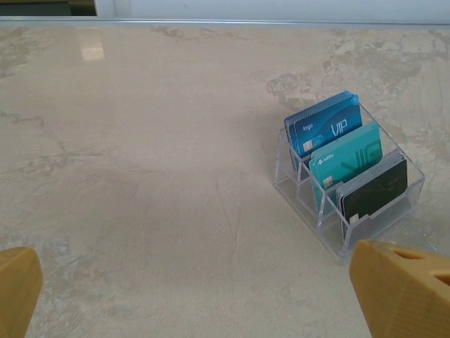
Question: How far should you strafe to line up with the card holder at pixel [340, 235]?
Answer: Right: 12.8 cm.

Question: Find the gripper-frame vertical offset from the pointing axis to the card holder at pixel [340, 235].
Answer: Down: 11.8 cm.

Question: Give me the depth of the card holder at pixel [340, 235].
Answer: ~26.9 cm.

